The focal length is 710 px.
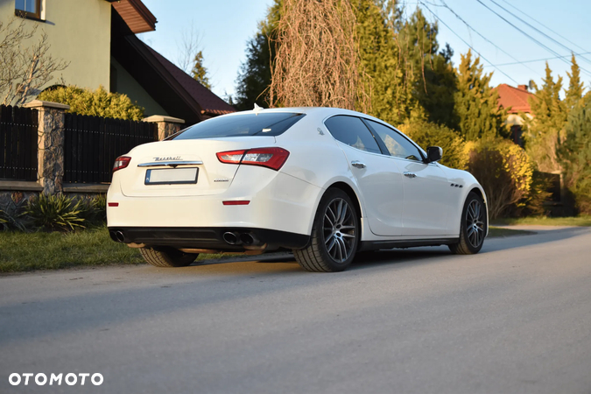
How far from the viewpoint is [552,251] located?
9.81 meters

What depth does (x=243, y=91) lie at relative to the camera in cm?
3859

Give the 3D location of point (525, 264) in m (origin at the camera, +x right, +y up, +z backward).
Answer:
(2.56, -0.75, -7.86)

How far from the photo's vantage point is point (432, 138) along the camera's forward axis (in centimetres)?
1820

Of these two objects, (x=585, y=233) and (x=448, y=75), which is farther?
(x=448, y=75)

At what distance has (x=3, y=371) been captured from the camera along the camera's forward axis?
10.3ft

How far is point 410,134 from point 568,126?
1059 centimetres

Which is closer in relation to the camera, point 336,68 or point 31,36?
point 336,68

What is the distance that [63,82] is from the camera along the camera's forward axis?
58.2 ft

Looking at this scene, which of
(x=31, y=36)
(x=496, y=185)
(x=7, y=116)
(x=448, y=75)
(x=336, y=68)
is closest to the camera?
(x=7, y=116)

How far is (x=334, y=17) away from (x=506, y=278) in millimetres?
7640

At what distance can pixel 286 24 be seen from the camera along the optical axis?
13.2 meters

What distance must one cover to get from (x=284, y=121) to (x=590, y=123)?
21433 mm

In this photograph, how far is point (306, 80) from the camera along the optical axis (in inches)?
509

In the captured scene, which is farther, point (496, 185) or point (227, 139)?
point (496, 185)

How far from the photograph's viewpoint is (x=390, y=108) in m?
30.2

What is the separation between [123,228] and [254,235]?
133 centimetres

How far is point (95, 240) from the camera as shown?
8805mm

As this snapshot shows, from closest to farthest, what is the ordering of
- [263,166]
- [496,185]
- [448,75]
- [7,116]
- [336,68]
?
[263,166]
[7,116]
[336,68]
[496,185]
[448,75]

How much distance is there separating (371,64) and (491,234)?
17123 millimetres

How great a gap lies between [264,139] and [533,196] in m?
17.7

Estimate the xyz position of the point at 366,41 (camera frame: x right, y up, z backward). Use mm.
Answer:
(3021, 6620, -30125)

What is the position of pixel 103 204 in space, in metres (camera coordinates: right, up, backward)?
(-3.05, -0.12, -11.27)
